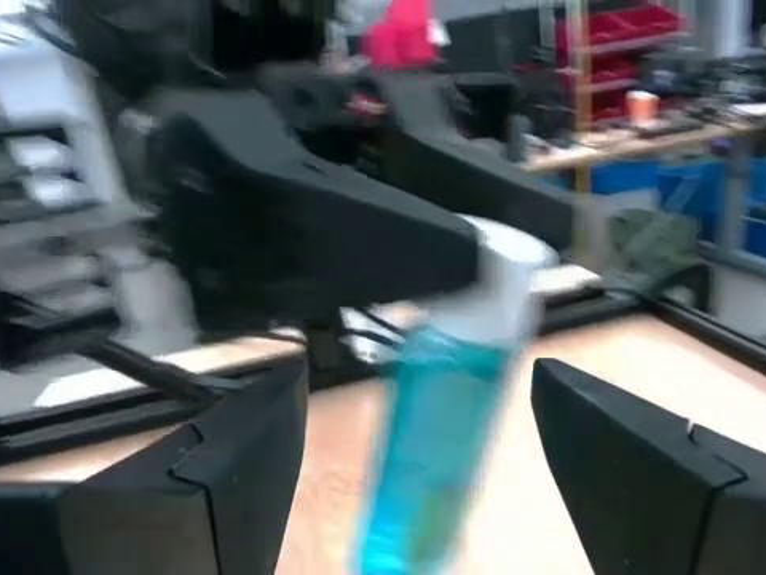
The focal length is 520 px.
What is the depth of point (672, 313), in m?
0.545
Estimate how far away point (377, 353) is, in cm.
55.3
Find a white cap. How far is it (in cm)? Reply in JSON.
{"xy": [489, 313], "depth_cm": 9.9}
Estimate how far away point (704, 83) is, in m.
2.836
